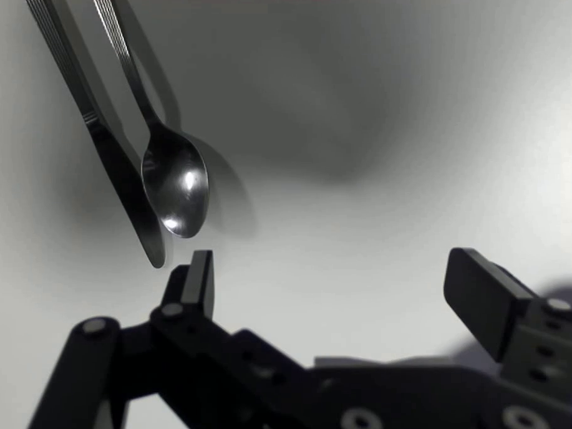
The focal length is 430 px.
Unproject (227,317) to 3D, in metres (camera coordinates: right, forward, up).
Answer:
(-0.039, 0.280, -0.068)

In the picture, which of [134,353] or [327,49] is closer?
[134,353]

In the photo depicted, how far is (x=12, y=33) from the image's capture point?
9.25 inches

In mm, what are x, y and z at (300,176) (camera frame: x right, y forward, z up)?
(8, 244, 21)

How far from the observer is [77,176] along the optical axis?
0.849 feet

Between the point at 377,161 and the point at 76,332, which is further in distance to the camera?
the point at 377,161

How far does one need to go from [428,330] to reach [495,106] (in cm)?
13.2

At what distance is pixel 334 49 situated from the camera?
0.221 metres

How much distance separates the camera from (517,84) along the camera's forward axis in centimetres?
21.9

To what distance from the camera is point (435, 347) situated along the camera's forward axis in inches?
10.59

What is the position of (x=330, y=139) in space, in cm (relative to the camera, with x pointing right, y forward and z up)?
(2.4, 23.6, 4.1)

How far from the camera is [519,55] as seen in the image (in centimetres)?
21.5

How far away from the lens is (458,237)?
0.807ft

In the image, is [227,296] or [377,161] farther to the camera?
[227,296]

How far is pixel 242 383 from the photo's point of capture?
8.2 cm

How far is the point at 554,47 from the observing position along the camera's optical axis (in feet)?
0.696

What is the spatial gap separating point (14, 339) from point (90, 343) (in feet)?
0.893

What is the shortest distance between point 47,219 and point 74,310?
6.9 centimetres

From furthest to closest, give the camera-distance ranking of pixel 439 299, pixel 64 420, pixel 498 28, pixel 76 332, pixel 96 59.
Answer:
pixel 439 299 > pixel 96 59 > pixel 498 28 > pixel 76 332 > pixel 64 420

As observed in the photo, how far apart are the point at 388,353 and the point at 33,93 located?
270 mm

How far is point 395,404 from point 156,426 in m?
0.297

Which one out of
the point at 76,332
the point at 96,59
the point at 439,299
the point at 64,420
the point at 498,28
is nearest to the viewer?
the point at 64,420

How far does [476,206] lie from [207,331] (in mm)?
185
